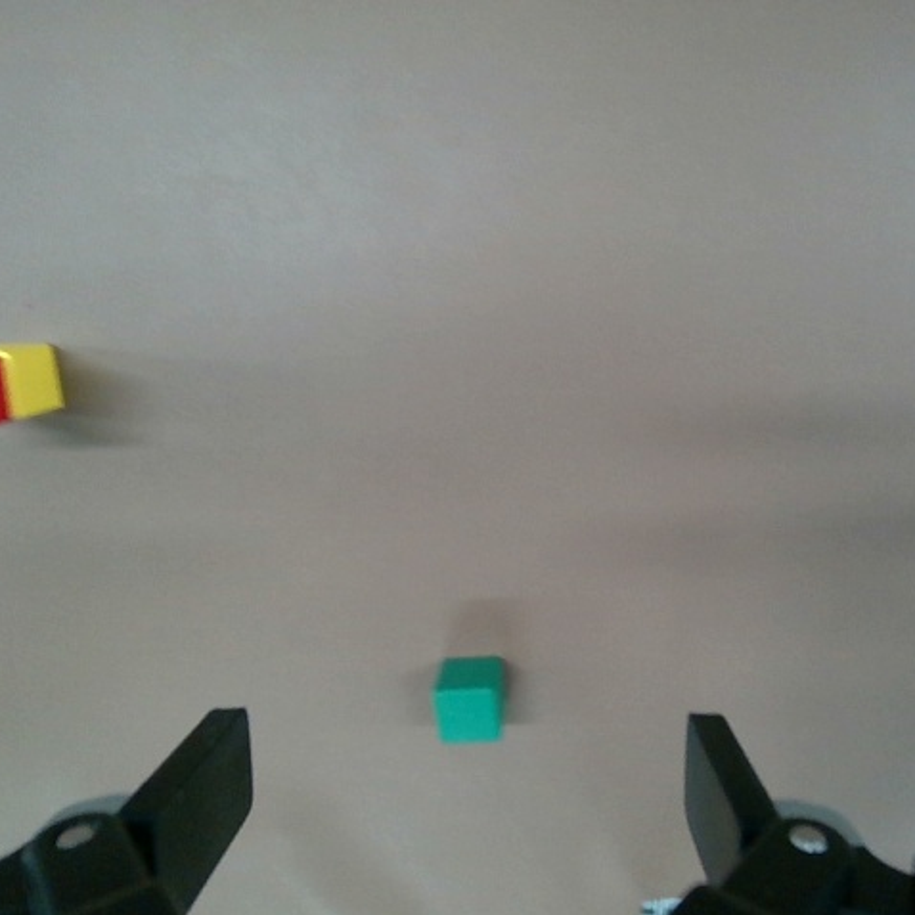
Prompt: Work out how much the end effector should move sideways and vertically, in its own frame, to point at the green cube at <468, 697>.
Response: Left 3.1 cm, down 17.7 cm

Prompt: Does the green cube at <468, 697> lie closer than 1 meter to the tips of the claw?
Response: Yes

